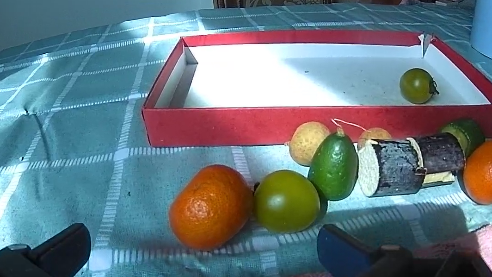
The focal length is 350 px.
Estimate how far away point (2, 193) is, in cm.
23.6
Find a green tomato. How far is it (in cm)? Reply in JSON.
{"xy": [417, 84], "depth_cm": 27.0}
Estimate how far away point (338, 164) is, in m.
0.191
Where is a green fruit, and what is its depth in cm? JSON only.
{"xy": [286, 201], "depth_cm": 17.0}
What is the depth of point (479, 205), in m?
0.171
